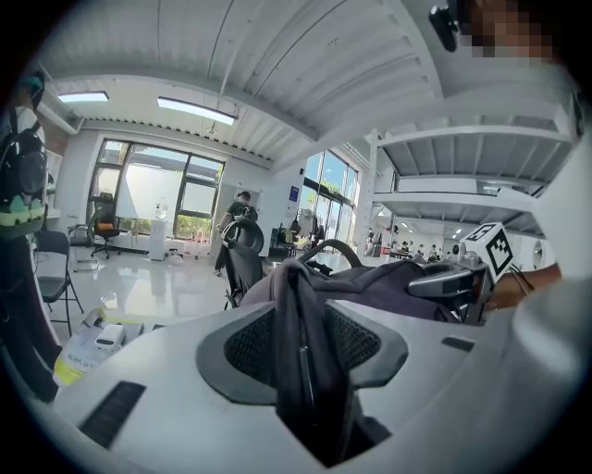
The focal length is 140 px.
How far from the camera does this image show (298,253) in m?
4.77

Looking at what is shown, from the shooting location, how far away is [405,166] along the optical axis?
1.00 m

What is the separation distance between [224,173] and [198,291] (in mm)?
2795

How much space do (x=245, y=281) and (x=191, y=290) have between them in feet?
5.84

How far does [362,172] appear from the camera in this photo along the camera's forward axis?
630.7 centimetres

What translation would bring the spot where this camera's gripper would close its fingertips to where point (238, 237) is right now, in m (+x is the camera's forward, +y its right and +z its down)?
(0.715, -0.382, -0.048)

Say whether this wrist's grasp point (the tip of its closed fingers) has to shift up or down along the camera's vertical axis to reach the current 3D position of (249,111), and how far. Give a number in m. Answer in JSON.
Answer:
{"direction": "up", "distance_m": 2.146}

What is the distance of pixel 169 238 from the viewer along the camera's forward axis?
2736mm

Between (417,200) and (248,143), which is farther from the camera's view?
(248,143)

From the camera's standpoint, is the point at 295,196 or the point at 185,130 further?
the point at 295,196

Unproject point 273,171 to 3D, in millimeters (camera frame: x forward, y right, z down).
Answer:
(3736, -724, -1843)

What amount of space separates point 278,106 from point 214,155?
7.528ft

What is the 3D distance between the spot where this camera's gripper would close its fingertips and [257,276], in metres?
0.54

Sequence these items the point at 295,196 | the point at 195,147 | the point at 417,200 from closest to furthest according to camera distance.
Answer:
the point at 417,200, the point at 195,147, the point at 295,196

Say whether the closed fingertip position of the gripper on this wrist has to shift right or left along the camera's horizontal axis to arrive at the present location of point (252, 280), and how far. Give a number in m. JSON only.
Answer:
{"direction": "left", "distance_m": 0.217}

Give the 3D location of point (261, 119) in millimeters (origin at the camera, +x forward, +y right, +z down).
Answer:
(2012, -663, -2065)

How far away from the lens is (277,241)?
369.6 centimetres

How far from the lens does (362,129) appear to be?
5.118 ft

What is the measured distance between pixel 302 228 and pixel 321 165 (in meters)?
2.59

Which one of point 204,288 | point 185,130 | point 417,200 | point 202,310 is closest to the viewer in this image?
point 417,200

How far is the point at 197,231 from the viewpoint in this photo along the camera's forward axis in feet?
10.32

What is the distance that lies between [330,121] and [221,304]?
3165mm

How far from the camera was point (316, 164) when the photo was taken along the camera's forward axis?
15.940ft

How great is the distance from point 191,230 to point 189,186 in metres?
1.11

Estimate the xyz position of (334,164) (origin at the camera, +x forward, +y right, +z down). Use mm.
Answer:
(5423, 1494, -3043)

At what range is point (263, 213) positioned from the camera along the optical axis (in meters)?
3.52
